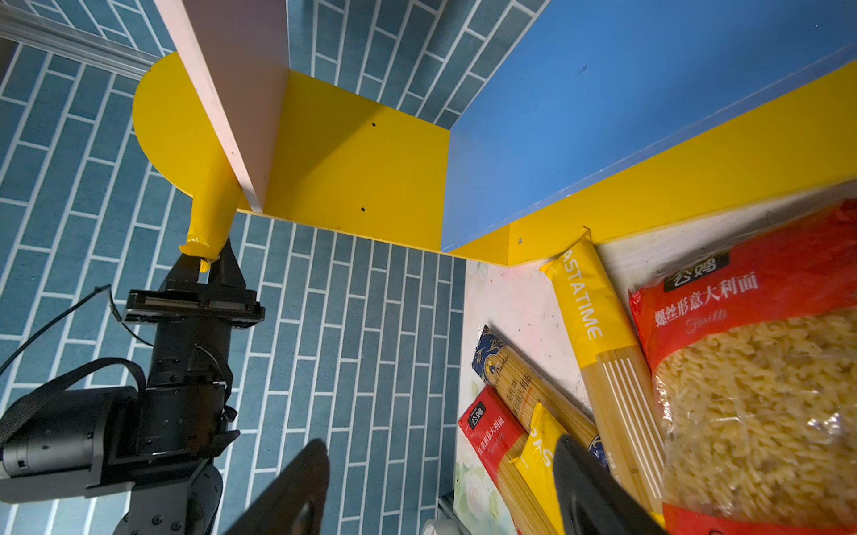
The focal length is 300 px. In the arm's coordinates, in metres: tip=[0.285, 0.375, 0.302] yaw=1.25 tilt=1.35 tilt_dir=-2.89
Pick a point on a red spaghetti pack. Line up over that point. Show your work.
Red spaghetti pack: at (748, 322)
Where the gripper would land: (792, 449)
Offset right in the picture ≈ 0.006 m (as if seen from straight overhead; perspective puts the point's pixel left of the landing spot)
Offset up in the picture ≈ 0.071 m
Picture right, in the arm's axes = (cos(yaw), sin(yaw)) = (cos(1.25), sin(1.25)) = (0.315, 0.949)
Picture up, in the arm's axes = (-sin(yaw), cos(yaw)) = (-0.949, 0.315)
Move = offset right · picture right + offset up · picture up = 0.006 · (0.315, 0.949) + 0.071 · (-0.949, 0.315) = (-0.065, 0.028) m
New position = tip + move = (0.285, 0.375) + (-0.065, 0.028) = (0.220, 0.403) m
Distance to move = √((-0.065)² + 0.028²) = 0.071 m
Lined up to begin with (within 0.02 m)? 0.071 ≥ 0.02, so no
